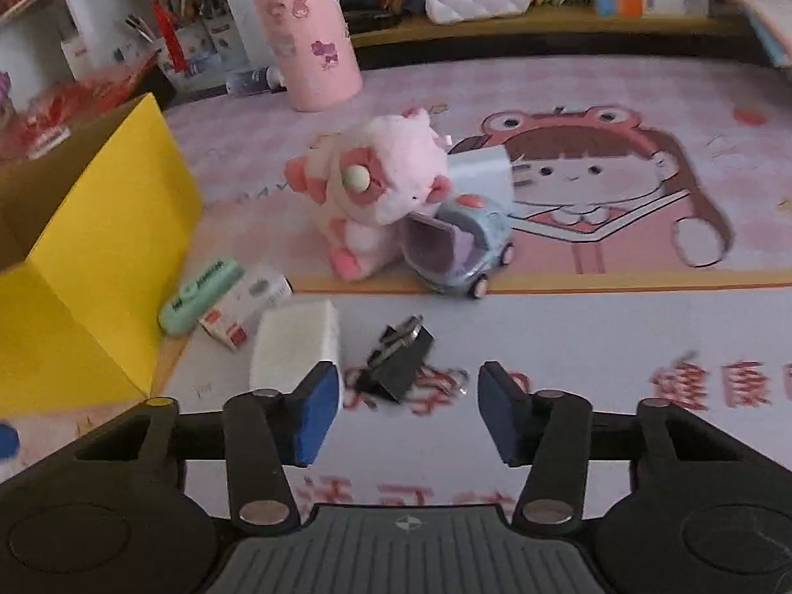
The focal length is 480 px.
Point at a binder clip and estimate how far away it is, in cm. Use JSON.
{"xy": [394, 362], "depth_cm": 23.3}
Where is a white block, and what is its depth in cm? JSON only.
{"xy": [294, 346], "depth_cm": 23.3}
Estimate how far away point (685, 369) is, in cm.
20.6
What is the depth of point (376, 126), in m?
0.235
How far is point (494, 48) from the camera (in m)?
0.557
